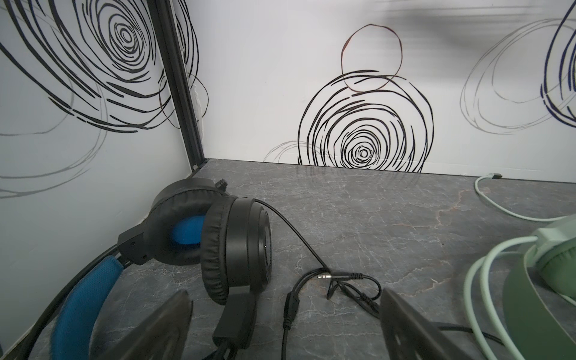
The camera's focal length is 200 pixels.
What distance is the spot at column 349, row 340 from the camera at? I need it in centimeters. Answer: 19.2
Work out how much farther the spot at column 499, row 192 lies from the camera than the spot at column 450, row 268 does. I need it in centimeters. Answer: 13.9
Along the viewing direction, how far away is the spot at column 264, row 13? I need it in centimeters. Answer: 40.3
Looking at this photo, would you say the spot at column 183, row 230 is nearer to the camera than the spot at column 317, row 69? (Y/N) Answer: Y
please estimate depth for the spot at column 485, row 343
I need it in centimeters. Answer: 18.8
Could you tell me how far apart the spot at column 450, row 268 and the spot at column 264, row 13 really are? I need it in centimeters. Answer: 51.3
